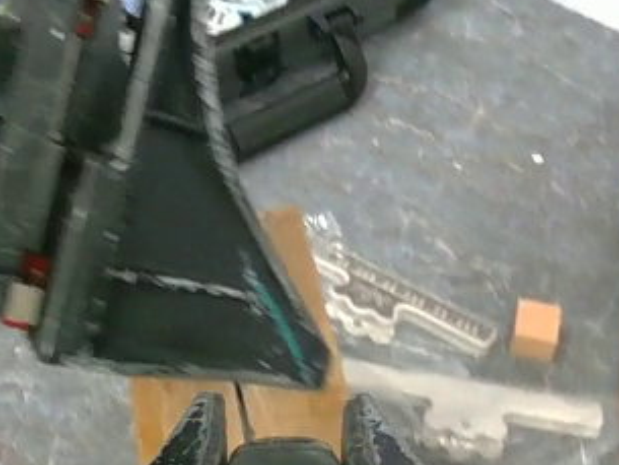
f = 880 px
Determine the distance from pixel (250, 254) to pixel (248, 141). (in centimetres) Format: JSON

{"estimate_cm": 37.5}

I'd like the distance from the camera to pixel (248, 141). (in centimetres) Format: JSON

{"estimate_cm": 60.1}

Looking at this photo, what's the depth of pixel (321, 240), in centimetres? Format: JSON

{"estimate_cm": 56.9}

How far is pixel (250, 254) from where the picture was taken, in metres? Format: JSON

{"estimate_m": 0.233}

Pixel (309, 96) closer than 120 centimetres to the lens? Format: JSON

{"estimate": true}

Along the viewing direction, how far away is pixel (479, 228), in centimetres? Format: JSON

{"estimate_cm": 57.2}

